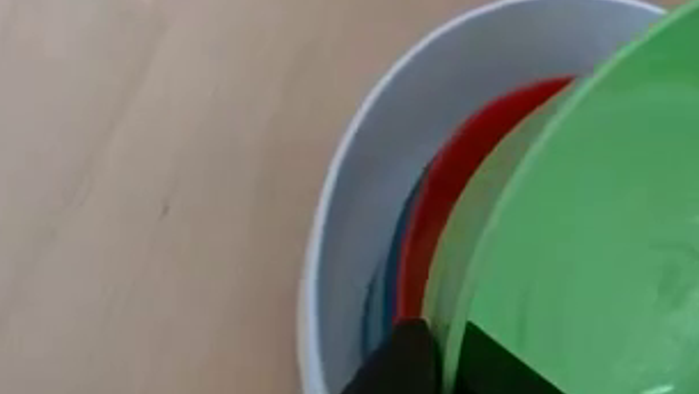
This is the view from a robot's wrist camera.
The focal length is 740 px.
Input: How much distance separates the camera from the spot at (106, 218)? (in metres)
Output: 0.185 m
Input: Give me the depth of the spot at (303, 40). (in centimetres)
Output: 21.9 cm
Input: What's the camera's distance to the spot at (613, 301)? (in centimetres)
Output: 13.4 cm
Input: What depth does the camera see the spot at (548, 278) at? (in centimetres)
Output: 12.8 cm
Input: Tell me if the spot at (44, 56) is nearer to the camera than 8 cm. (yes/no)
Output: no
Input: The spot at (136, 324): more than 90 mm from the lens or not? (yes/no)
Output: yes
